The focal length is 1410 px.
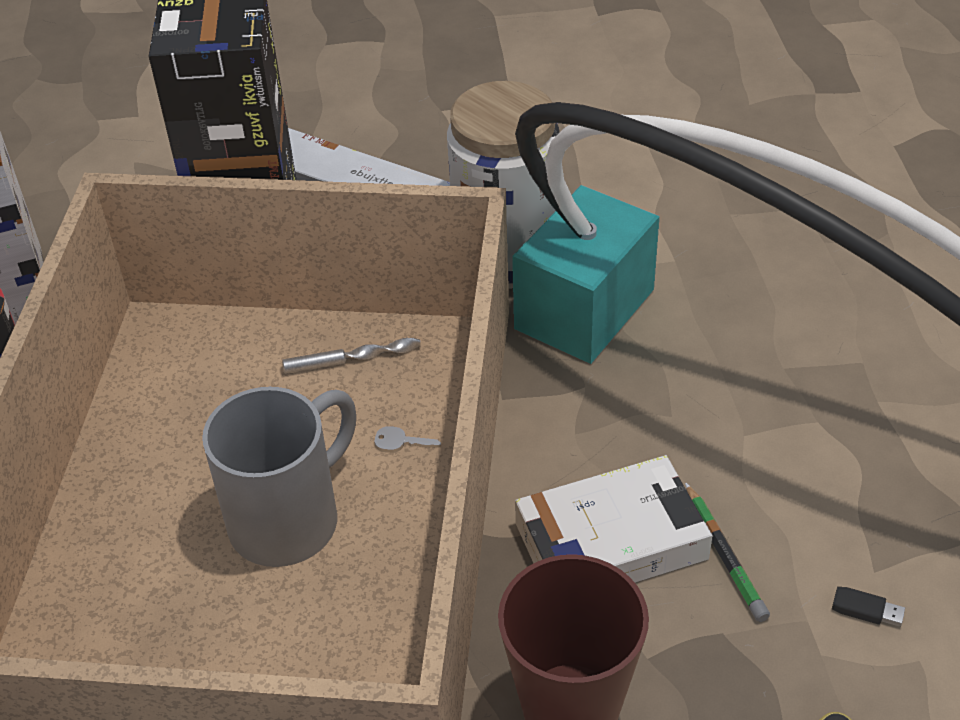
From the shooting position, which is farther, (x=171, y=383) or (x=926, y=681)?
(x=171, y=383)

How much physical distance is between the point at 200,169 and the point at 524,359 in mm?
268

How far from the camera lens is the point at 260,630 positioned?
873 mm

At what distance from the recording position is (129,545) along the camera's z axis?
921 millimetres

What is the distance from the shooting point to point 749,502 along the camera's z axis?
93.2cm

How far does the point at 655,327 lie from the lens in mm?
1045

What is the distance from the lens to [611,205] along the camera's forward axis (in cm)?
102.4

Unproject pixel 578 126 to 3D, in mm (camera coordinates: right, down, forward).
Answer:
(63, -148, 898)

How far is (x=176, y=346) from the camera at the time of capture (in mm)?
1045

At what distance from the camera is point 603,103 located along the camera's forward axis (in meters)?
1.236

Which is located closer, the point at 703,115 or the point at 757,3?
the point at 703,115

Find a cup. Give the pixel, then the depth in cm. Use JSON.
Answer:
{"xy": [572, 637], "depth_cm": 83.2}

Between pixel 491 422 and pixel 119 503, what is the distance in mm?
255

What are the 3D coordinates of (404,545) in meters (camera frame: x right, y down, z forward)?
(-0.049, 0.120, 0.914)

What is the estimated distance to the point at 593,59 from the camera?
1281mm

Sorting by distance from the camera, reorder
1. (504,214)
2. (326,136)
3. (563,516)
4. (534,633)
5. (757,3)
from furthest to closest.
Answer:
(757,3) → (326,136) → (504,214) → (563,516) → (534,633)

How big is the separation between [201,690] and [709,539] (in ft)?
1.102

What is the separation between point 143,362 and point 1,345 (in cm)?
12.9
